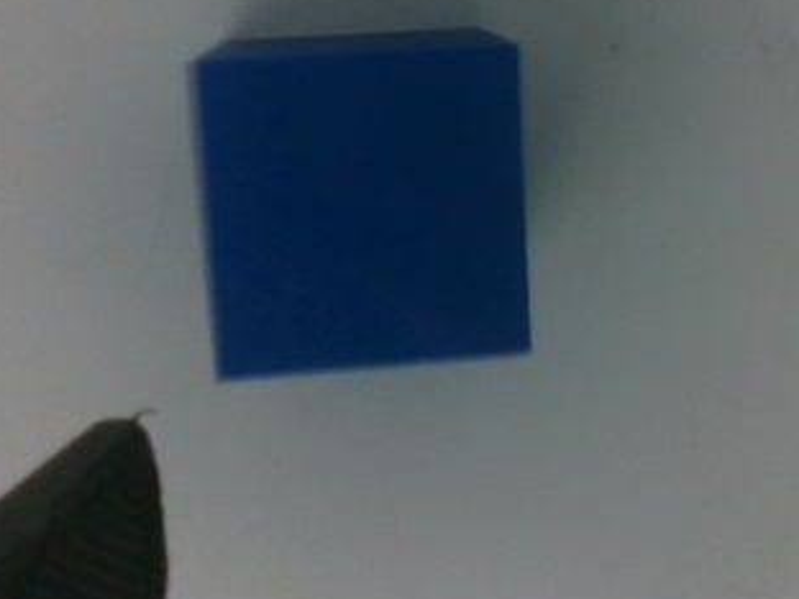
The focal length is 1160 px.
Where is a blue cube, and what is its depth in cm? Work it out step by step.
Pixel: (362, 203)
Edges: (204, 212), (523, 190)
Span in pixels = √((523 − 204)² + (212 − 190)²) = 320 px
Real span ≈ 4.9 cm
Depth = focal length × real span ÷ span in pixels = 1160 × 4.9 ÷ 320 = 17.8 cm
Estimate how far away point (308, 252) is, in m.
0.177
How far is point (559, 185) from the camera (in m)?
0.235
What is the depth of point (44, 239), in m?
0.222
